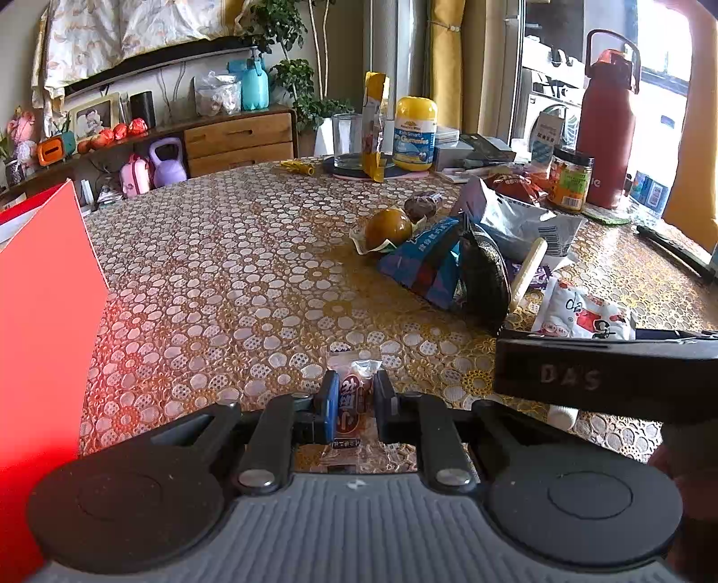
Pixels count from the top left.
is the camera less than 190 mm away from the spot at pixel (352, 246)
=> No.
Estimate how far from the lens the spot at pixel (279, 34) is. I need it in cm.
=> It's roughly 113.7 cm from the lens.
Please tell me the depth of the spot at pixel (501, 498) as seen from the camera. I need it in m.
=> Around 0.052 m.
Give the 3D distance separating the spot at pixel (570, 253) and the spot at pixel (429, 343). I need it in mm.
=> 207 mm
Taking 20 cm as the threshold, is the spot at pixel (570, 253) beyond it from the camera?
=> Yes.
